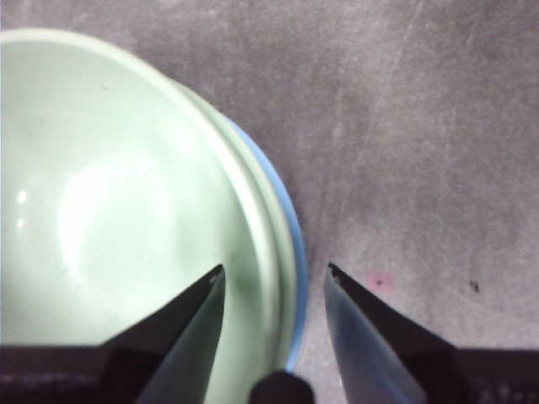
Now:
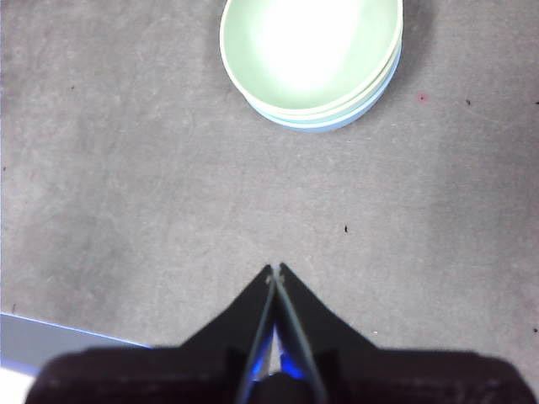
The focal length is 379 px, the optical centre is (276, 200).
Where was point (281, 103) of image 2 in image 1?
hidden
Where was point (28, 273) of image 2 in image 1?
out of view
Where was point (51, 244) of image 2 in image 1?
out of view
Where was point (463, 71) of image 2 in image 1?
[451, 218]
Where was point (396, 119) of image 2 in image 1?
hidden
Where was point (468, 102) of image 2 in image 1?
[474, 284]
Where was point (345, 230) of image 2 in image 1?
out of view
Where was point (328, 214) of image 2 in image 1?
out of view
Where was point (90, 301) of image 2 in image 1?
out of view
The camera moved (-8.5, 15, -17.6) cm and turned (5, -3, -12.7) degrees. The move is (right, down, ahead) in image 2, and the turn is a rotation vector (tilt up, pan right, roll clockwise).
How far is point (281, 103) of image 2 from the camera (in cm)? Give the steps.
In image 1: hidden, so can't triangulate
Depth: about 34.7 cm
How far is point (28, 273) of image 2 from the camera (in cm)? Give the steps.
In image 1: out of view, so can't triangulate
Depth: about 40.2 cm
